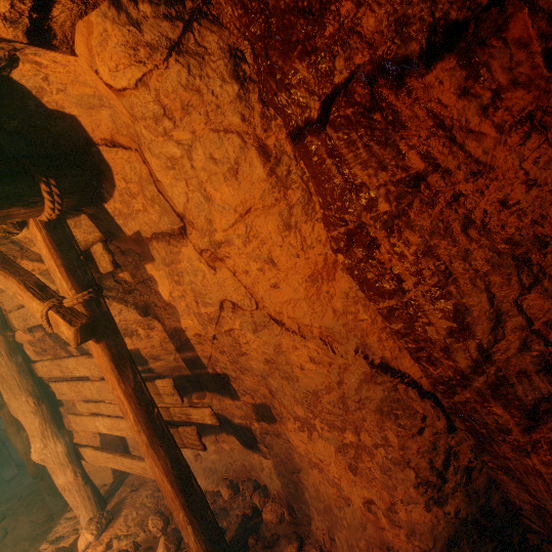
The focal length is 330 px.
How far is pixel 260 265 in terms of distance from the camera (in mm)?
2292

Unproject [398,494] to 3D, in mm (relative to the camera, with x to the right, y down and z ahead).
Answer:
(799, 1406, 2141)

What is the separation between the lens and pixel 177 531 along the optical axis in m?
4.00

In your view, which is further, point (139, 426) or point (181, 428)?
point (181, 428)

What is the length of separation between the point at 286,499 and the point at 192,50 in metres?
3.99

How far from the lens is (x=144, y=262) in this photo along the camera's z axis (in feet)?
10.4

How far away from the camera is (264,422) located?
3.32 meters

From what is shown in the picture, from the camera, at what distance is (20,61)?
2.10 metres

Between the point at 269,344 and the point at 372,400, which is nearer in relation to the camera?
the point at 372,400

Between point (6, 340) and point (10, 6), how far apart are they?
4.22m

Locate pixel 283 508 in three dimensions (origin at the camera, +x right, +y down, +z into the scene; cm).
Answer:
(9, 250, 365)

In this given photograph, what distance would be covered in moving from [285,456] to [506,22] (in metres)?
3.48

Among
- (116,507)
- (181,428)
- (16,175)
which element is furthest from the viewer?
(116,507)

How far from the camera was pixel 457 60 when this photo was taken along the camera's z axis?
1169mm

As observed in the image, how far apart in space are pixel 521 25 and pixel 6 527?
822cm

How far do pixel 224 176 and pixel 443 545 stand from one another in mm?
2640

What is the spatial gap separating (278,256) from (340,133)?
874mm

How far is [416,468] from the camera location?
2.03 m

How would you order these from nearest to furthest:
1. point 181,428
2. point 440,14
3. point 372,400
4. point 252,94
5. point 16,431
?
point 440,14
point 252,94
point 372,400
point 181,428
point 16,431

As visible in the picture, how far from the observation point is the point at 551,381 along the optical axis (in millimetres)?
1423

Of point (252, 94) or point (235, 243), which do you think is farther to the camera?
point (235, 243)

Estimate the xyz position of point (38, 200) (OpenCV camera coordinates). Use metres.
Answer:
(-1.64, -0.53, 2.34)

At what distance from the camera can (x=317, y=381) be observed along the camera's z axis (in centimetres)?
244
